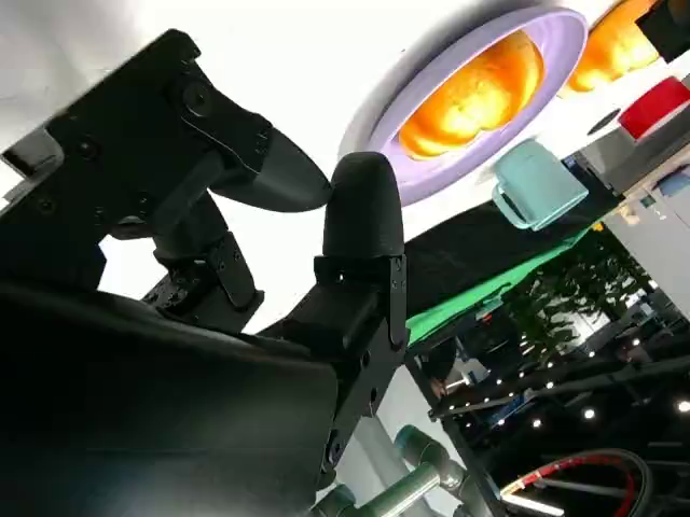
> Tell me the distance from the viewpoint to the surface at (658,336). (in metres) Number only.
4.06
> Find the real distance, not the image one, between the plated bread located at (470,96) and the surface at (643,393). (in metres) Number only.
5.03
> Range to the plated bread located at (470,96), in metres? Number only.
0.25
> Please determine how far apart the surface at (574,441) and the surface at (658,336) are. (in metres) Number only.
1.39
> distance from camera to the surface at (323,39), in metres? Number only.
0.20
